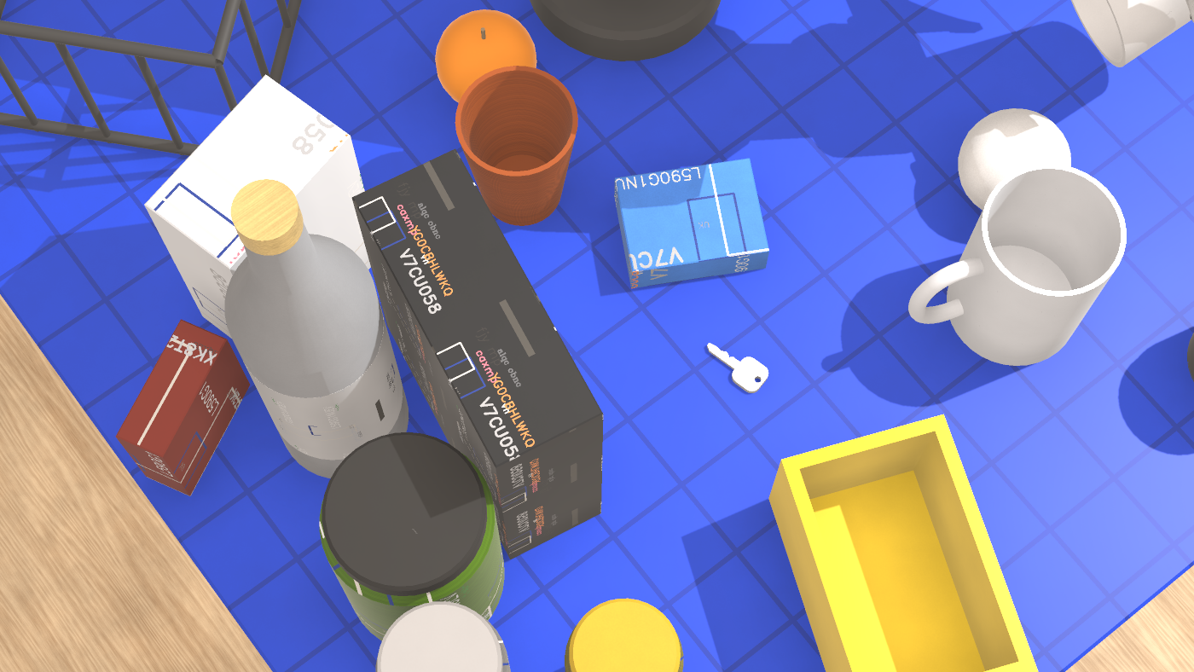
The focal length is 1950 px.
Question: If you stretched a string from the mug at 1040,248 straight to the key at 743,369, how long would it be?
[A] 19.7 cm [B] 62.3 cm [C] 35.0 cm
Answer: [A] 19.7 cm

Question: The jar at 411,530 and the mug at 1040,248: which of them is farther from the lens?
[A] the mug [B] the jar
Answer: [A] the mug

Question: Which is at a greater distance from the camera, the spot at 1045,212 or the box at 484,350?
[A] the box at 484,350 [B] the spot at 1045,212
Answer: [B] the spot at 1045,212

